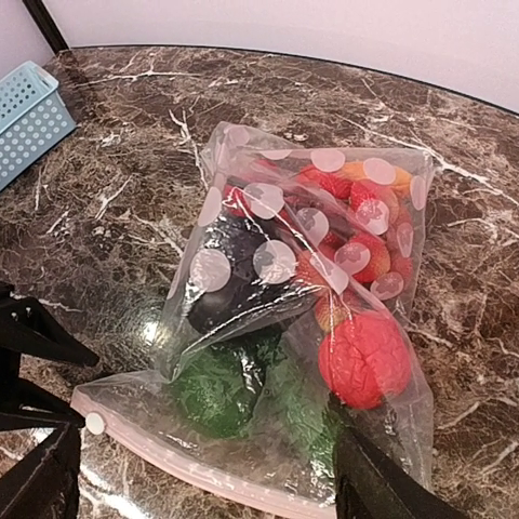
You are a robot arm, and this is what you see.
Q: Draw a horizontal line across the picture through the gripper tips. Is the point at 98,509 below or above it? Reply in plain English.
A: The point at 98,509 appears below the gripper tips in the picture.
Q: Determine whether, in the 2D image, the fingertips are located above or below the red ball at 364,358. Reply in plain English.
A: The fingertips appear below the red ball at 364,358 in the 2D image.
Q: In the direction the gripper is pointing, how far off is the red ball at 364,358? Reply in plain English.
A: Ignoring sideways offset, the red ball at 364,358 is ahead of the fingertips along the gripper's pointing direction by 9.6 cm.
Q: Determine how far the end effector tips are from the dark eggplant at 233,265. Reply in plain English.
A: The gap between the jaw tips and the dark eggplant at 233,265 is about 14.0 cm.
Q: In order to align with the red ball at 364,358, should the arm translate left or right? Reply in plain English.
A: Relative to the end effector, the red ball at 364,358 falls on the right.
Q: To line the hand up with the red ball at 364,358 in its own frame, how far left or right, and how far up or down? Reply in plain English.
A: The alignment correction needed for the red ball at 364,358 in the end effector's frame is 9.4 cm to the right and 5.3 cm down.
